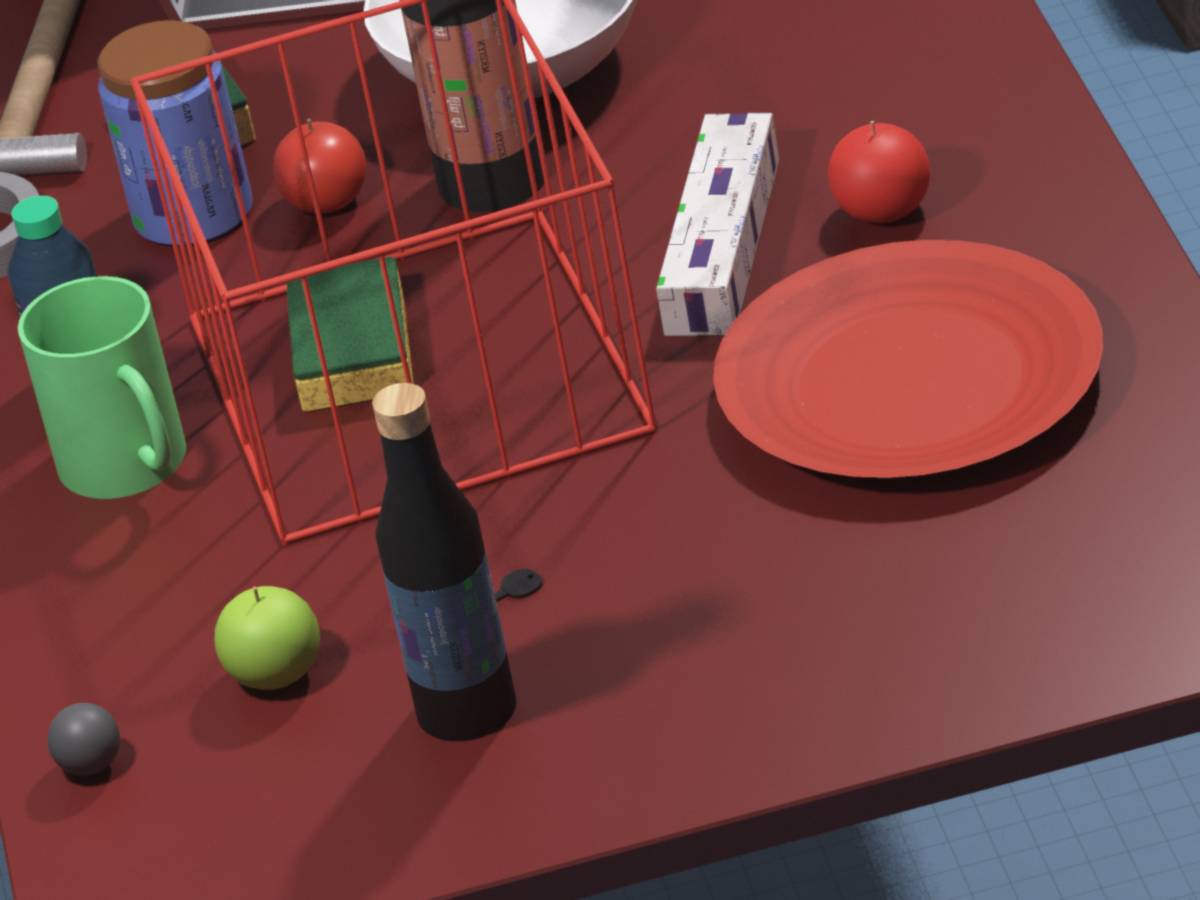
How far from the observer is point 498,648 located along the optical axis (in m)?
2.717

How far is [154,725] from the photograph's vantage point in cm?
279.0

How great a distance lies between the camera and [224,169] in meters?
3.160

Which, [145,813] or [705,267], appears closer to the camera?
[145,813]

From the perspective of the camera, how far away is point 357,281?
306.6cm

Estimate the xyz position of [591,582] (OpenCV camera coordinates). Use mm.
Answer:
(-5, 80, 2835)

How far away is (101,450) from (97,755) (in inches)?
10.93

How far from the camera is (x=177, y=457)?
298.7 centimetres

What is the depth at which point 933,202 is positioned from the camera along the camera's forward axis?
3.096 meters

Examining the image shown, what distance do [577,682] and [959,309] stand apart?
1.323ft

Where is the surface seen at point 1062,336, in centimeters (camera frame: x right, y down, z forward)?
(29.1, -7.1, 293.7)

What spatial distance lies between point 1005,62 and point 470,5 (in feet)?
1.293

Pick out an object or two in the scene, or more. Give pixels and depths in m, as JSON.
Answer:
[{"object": "key", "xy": [519, 584], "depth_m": 2.839}, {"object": "ball", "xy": [83, 739], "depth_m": 2.734}]

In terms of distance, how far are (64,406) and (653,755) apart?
0.480m

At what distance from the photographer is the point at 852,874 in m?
3.587

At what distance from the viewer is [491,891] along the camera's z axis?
103.88 inches

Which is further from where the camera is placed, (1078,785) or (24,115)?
(1078,785)

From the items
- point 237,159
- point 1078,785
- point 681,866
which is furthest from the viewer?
point 1078,785
